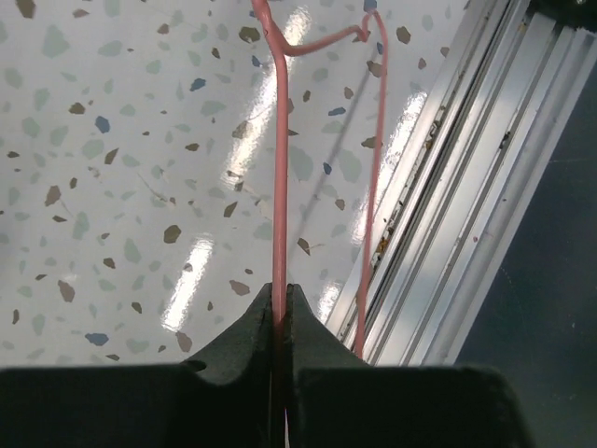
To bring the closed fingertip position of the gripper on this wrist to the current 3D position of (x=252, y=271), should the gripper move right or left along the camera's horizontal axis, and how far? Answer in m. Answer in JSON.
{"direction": "left", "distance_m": 0.041}

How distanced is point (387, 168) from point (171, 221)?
0.207 metres

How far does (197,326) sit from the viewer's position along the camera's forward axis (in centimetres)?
34.4

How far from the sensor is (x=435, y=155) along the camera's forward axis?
342 millimetres

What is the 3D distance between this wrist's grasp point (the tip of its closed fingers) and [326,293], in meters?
0.203

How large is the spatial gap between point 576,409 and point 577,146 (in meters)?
0.255

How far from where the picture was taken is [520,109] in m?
0.337

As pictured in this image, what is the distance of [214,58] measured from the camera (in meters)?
0.329

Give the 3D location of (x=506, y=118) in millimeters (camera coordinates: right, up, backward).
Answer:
(189, 102, -337)

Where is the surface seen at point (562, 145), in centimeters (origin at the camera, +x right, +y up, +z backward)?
(24.1, 7.7, -33.7)

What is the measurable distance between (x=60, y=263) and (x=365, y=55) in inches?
13.50

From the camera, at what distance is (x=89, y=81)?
1.073 ft

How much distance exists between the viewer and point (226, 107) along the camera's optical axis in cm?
33.2

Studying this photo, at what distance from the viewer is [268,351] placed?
0.080 metres

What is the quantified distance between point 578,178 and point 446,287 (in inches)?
6.32

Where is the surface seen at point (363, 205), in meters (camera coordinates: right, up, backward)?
(0.055, 0.020, -0.340)

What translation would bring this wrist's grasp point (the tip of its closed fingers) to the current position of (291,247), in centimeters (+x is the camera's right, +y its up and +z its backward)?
(-0.4, 0.5, -19.4)

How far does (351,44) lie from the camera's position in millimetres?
331

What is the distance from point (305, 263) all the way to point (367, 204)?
8.0 cm

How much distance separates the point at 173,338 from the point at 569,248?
387 mm

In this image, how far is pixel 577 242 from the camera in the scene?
13.47 inches

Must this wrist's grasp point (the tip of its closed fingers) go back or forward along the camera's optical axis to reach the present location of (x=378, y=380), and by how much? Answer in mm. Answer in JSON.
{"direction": "back", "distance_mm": 116}
